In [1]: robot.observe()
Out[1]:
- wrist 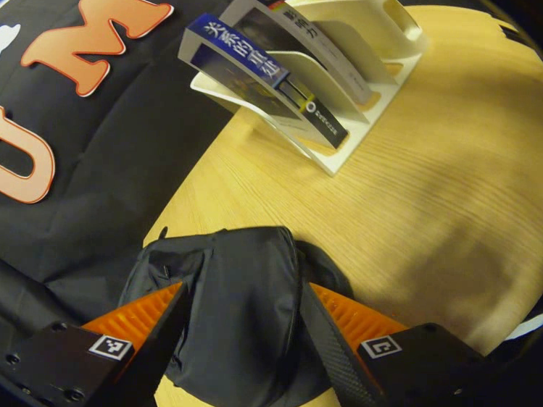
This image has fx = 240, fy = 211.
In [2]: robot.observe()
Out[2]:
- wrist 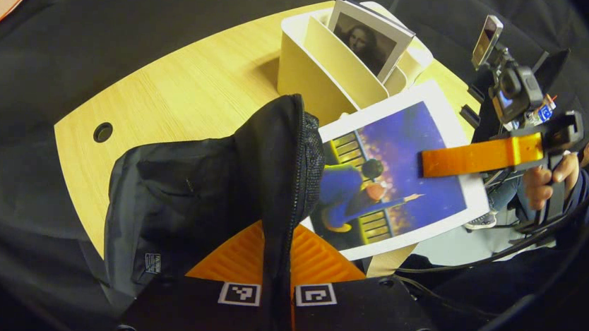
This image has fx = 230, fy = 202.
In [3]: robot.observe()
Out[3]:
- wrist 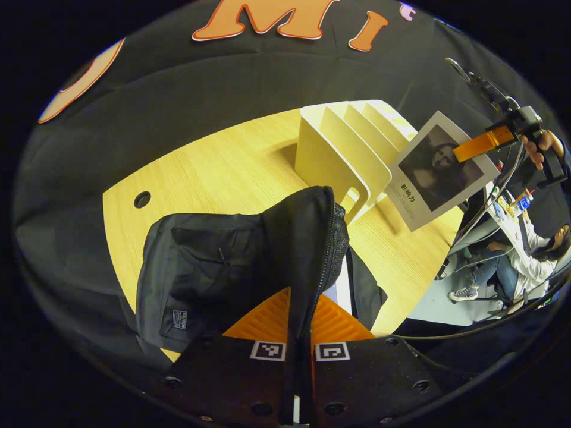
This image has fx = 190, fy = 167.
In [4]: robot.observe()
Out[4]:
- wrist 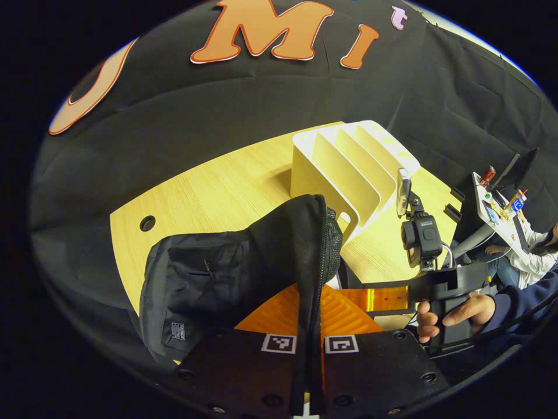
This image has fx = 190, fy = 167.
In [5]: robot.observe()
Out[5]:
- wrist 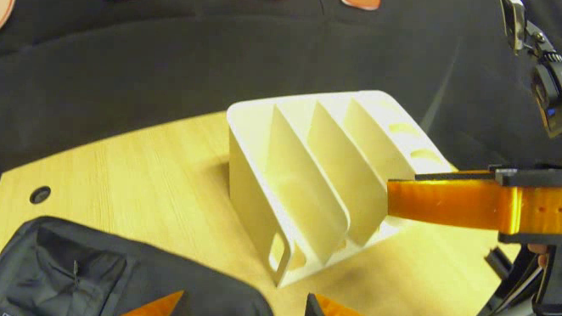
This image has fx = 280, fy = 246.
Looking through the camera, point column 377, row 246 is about 45 cm away.
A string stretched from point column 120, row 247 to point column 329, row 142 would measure 40 cm.
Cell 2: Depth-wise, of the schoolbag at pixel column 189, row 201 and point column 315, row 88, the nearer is the schoolbag at pixel column 189, row 201.
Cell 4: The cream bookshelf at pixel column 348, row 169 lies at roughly 39 cm from the camera.
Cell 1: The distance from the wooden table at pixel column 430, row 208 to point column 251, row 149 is 37 cm.
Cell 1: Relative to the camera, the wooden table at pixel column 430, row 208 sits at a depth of 18 cm.
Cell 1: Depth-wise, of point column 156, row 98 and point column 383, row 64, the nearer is point column 383, row 64.
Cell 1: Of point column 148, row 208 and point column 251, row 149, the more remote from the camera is point column 148, row 208.
